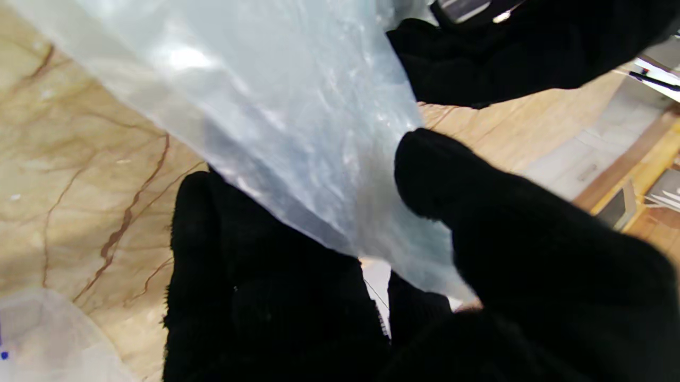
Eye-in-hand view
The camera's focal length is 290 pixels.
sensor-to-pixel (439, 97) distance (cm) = 15.4
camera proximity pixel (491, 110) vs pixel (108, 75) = pixel (108, 75)
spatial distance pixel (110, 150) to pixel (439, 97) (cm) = 16.8
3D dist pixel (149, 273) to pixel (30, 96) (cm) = 12.9
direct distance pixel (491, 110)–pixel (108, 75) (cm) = 37.3
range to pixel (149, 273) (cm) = 20.0
